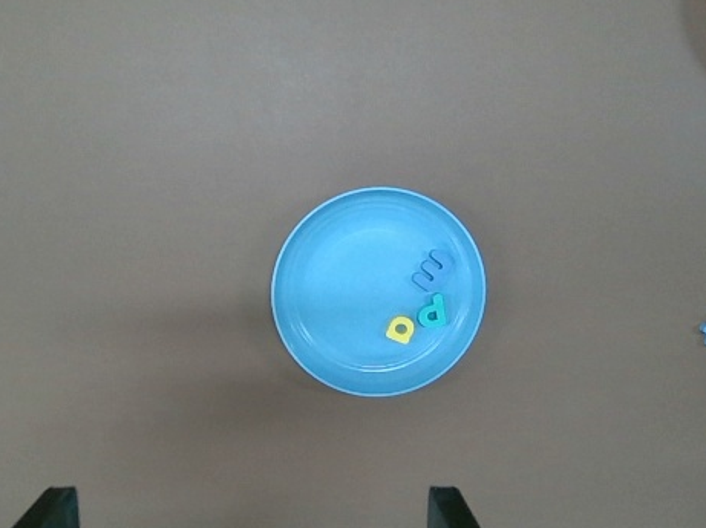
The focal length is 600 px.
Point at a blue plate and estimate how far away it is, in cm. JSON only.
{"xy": [368, 260], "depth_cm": 55.9}
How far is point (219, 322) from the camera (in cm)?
57.6
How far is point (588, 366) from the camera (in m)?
0.582
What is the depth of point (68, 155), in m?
0.550
